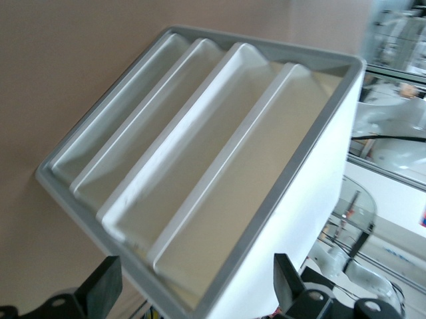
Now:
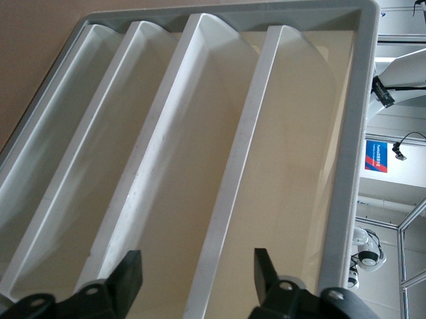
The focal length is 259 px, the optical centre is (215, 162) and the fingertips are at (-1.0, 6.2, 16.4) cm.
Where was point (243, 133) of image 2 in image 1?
[240, 132]
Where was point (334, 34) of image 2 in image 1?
[335, 78]
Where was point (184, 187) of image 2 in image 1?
[198, 161]
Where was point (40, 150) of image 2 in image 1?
[115, 111]
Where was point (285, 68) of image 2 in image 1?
[295, 94]
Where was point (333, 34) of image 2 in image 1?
[334, 78]
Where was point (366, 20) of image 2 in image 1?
[350, 73]
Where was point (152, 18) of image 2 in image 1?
[212, 38]
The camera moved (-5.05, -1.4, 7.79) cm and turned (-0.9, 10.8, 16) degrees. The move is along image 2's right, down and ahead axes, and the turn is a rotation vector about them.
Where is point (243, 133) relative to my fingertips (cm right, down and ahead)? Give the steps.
Same point in image 1: (240, 132)
Lens distortion: small
Corrected for the turn = (240, 132) rotated by (0.9, -10.8, -16) degrees = (182, 129)
Shift in x = 182 - 243 = -61 px
Pixels from centre = 182 - 215 = -33 px
Depth = (focal length · move right - pixels from centre · move ahead) / shift = (259 · (-5.05) - (-33) · 7.79) / (-61) = (-1307.95 - (-257.07)) / (-61) = -1050.88 / (-61) = 17.2 cm
Right of the camera = (x - centre x) · depth / focal length = (243 - 215) · 17.2 / 259 = 1.9 cm
Down from the camera = (y - centre y) · depth / focal length = (133 - 162) · 17.2 / 259 = -1.9 cm
Offset = (right, down, depth) - fingertips = (1.9, -1.9, 17.2) - (-1.0, 6.2, 16.4) = (2.9, -8.1, 0.8) cm
Between the fingers? no
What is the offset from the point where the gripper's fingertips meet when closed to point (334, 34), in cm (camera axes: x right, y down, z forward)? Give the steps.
Same point in image 1: (335, 78)
Lens distortion: small
Corrected for the turn = (335, 78) rotated by (0.9, -10.8, -16) degrees = (255, 57)
Shift in x = 255 - 334 = -79 px
Pixels from centre = 255 - 215 = 40 px
Depth = (focal length · move right - pixels from centre · move ahead) / shift = (259 · (-5.05) - 40 · 7.79) / (-79) = (-1307.95 - 311.6) / (-79) = -1619.55 / (-79) = 20.5 cm
Right of the camera ≈ 9.6 cm
Down from the camera ≈ -10.2 cm
Offset = (right, down, depth) - fingertips = (9.6, -10.2, 20.5) - (-1.0, 6.2, 16.4) = (10.6, -16.4, 4.1) cm
Between the fingers? no
